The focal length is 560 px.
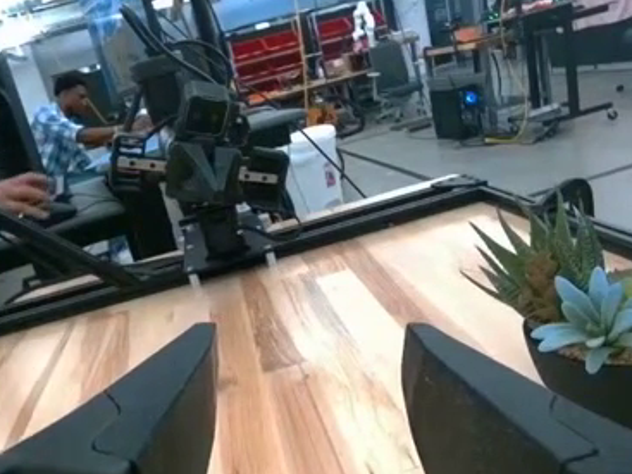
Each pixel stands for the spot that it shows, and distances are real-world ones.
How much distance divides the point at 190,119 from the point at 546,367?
41.0cm

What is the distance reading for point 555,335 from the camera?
32.1cm

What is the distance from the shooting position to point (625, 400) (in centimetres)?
32.3

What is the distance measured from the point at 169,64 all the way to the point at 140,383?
589mm

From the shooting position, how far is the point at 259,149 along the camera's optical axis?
61.0cm

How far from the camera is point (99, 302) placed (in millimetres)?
699

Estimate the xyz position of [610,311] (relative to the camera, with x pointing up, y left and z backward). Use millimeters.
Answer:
(-41, -159, -321)

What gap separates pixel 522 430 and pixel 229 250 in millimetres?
671

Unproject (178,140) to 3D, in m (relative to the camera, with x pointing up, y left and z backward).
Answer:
(0.102, 0.146, -0.580)

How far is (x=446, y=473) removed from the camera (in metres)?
0.087

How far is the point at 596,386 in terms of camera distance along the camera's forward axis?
0.325m

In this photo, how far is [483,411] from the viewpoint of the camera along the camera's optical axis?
76 millimetres

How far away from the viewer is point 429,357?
9.1 centimetres

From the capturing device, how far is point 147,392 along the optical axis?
0.237ft

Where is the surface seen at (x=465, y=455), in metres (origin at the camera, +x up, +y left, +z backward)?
(-0.031, -0.021, -0.081)
